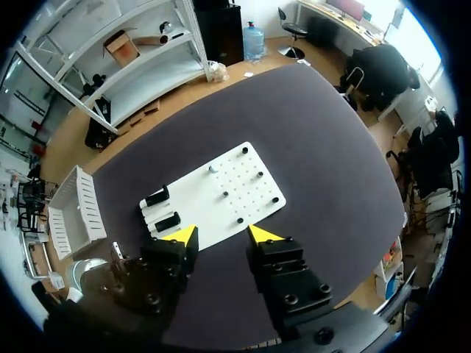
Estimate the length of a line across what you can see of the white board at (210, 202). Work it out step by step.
Real size ~ 16.0 cm
Opposite edges: (193, 171), (230, 237)
Apparent size = sqrt((230 - 193)**2 + (237 - 171)**2) = 76 px
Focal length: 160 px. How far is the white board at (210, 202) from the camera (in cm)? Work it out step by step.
Depth = focal length * real size / apparent size = 160 * 16.0 / 76 = 33.7 cm
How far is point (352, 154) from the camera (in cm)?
30.9
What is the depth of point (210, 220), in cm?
30.3
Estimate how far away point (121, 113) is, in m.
1.226
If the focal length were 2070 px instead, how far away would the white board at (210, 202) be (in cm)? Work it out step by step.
Depth = focal length * real size / apparent size = 2070 * 16.0 / 76 = 435.8 cm
